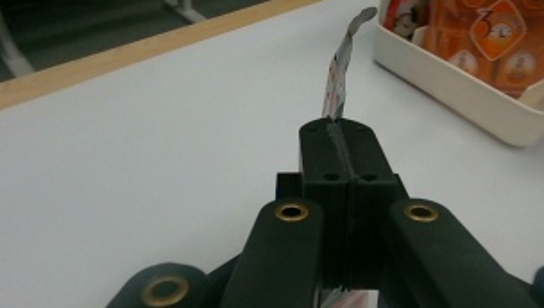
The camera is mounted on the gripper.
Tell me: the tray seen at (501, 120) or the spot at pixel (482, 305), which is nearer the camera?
the spot at pixel (482, 305)
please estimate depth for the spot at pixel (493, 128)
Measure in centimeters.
approx. 37.6 centimeters
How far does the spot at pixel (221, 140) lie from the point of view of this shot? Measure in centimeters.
approx. 36.7 centimeters
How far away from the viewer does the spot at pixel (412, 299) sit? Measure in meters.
approx. 0.067 meters
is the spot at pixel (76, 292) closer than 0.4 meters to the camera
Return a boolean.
true
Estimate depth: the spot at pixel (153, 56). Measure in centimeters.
approx. 47.9 centimeters
